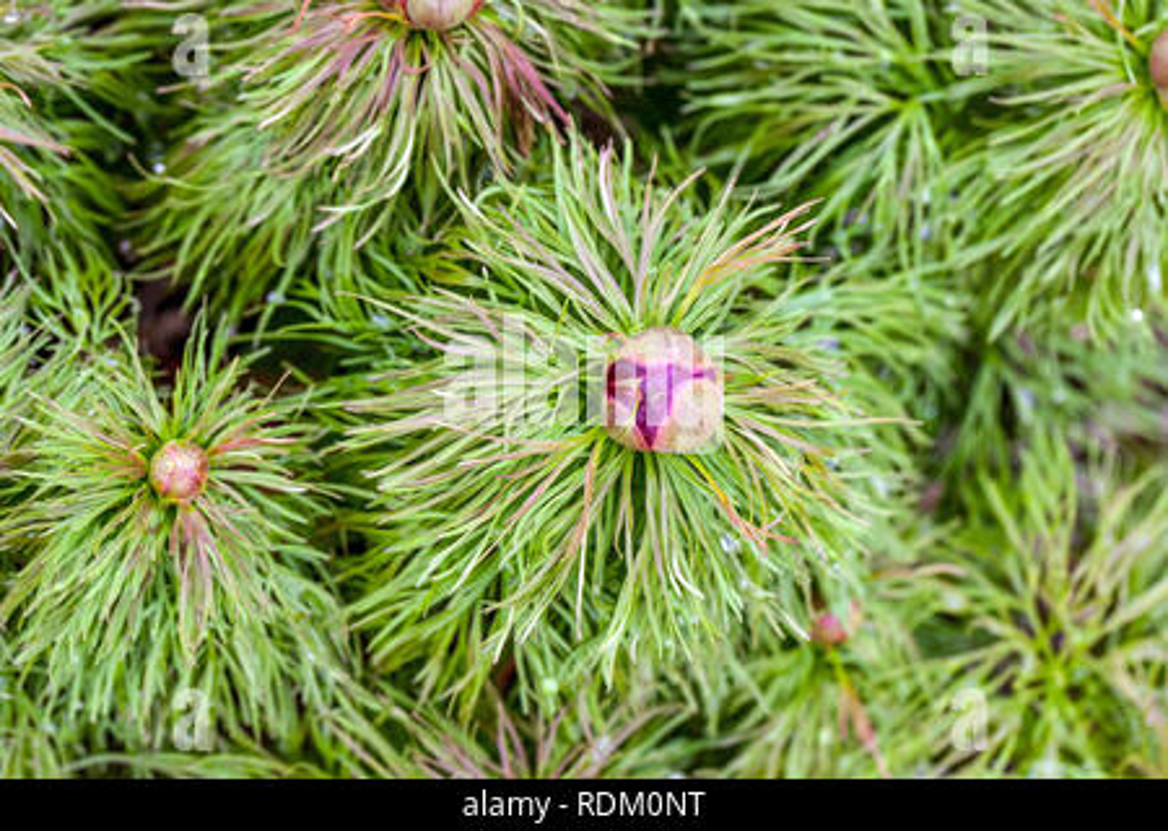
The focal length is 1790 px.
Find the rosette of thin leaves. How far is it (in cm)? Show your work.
Location: (561, 476)
Edge pixels: (390, 663), (805, 222)
Span in the image = sqrt((805 - 390)^2 + (663 - 222)^2) = 606 px
True span ≈ 14.5 cm
Depth = focal length * true span / span in the image = 1790 * 14.5 / 606 = 42.8 cm
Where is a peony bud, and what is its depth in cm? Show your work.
Location: (663, 393)
Edge pixels: (637, 336), (689, 450)
Span in the image = sqrt((689 - 637)^2 + (450 - 336)^2) = 125 px
True span ≈ 2.8 cm
Depth = focal length * true span / span in the image = 1790 * 2.8 / 125 = 40.1 cm
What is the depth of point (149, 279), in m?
0.478
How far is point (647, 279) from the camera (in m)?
0.426
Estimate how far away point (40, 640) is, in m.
0.430
